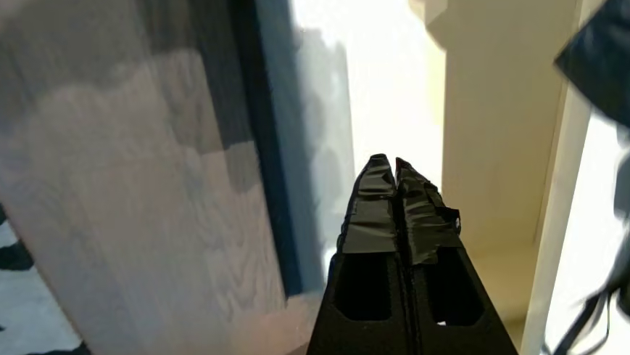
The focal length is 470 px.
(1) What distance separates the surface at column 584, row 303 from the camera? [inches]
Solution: Its depth is about 10.4 in.
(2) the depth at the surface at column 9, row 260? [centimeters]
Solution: Roughly 63.0 cm.
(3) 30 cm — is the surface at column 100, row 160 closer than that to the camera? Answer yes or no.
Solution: no
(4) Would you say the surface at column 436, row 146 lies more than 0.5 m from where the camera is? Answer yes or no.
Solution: no
